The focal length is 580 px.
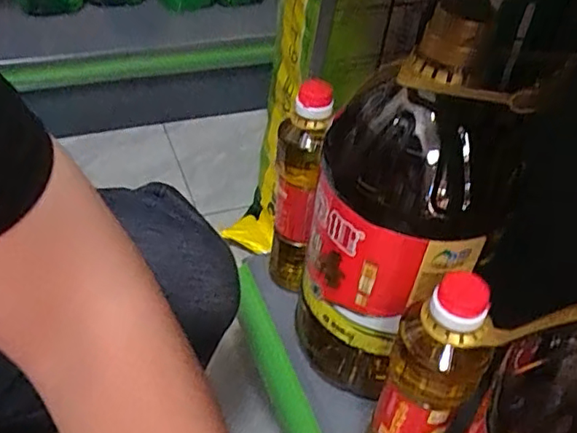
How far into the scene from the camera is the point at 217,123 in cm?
103.0

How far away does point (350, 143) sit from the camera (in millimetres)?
497

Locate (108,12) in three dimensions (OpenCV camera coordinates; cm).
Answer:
(-32.6, -36.8, 105.0)

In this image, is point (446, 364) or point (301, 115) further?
point (301, 115)

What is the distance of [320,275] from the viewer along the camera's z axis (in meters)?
0.482

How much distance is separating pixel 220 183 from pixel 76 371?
0.763 m

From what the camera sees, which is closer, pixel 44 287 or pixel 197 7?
pixel 44 287

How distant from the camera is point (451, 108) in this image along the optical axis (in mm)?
372

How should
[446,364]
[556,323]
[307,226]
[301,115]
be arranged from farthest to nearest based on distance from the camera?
[307,226], [301,115], [446,364], [556,323]

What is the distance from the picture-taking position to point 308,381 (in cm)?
57.4

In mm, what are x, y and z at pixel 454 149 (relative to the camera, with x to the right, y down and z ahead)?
(115, -47, 403)

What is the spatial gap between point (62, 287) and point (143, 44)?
2.922 ft

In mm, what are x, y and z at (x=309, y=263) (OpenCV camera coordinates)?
(18, 40, 490)

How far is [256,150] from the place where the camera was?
3.327ft

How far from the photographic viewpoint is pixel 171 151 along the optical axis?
1.040 meters

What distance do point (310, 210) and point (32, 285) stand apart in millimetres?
323

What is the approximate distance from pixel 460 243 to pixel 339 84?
0.715 ft

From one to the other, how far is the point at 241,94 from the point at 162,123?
152 mm

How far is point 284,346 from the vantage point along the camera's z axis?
581 millimetres

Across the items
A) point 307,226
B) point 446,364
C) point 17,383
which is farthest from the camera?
point 307,226

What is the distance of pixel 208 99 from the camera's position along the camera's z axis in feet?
3.408

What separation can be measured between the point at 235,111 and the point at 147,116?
0.534 feet

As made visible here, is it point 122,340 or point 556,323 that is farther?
point 556,323
